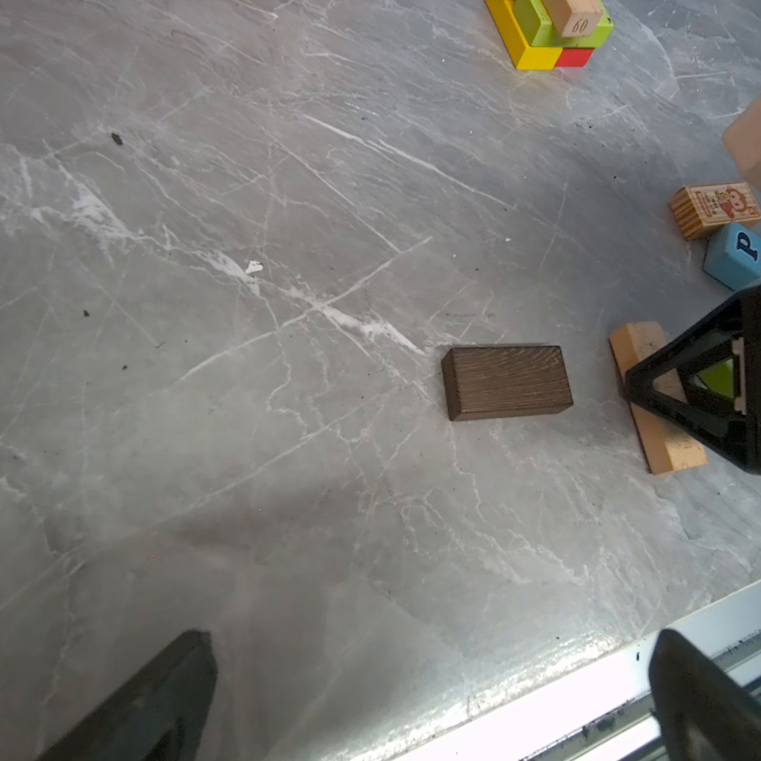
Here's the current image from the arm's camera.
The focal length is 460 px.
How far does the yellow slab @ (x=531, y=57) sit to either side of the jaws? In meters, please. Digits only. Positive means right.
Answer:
0.069
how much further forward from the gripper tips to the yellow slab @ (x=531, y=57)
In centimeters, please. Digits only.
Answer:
29.8
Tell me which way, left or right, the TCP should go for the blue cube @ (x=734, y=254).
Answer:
right
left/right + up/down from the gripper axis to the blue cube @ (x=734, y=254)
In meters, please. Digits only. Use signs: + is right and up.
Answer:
[0.191, 0.034]
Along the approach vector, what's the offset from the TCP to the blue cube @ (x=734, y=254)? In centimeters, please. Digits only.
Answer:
22.6
